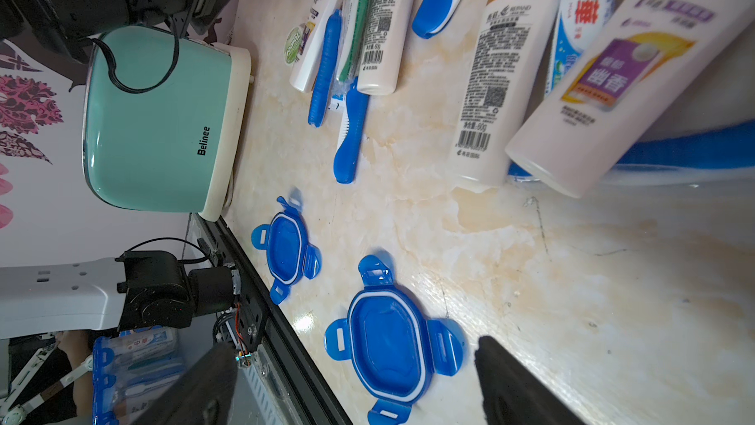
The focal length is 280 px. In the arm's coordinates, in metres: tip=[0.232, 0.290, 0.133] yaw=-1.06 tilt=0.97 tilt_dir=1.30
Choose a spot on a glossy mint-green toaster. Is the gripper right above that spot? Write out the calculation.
Glossy mint-green toaster: pixel (155, 129)
Going straight down, the gripper lands at: (493, 305)
Gap right in the picture ≈ -0.394 m
Gap up in the picture ≈ 0.181 m
Picture right, in the arm's axes = (cos(yaw), sin(yaw)) = (cos(-1.06), sin(-1.06)) = (0.489, -0.872)
Picture up, in the arm's axes = (-sin(yaw), cos(yaw)) = (0.872, 0.489)
Move = gap right * picture right + gap up * picture up = -0.394 * (0.489, -0.872) + 0.181 * (0.872, 0.489) = (-0.035, 0.432) m
Target = tip + move = (0.232, 0.290) + (-0.035, 0.432) = (0.197, 0.722) m
Length of the move = sqrt((-0.035)^2 + 0.432^2) = 0.433 m
Lined up (within 0.02 m)? 0.433 >= 0.02, so no
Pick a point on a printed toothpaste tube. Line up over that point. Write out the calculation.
Printed toothpaste tube: pixel (580, 11)
Going straight down, the gripper lands at: (493, 305)
Gap right in the picture ≈ 0.061 m
Gap up in the picture ≈ 0.142 m
Picture right, in the arm's axes = (cos(yaw), sin(yaw)) = (cos(-1.06), sin(-1.06)) = (0.489, -0.872)
Picture up, in the arm's axes = (-sin(yaw), cos(yaw)) = (0.872, 0.489)
Move = gap right * picture right + gap up * picture up = 0.061 * (0.489, -0.872) + 0.142 * (0.872, 0.489) = (0.154, 0.016) m
Target = tip + move = (0.232, 0.290) + (0.154, 0.016) = (0.386, 0.306) m
Length of the move = sqrt(0.154^2 + 0.016^2) = 0.155 m
Lined up before moving (within 0.02 m)? 0.155 >= 0.02, so no
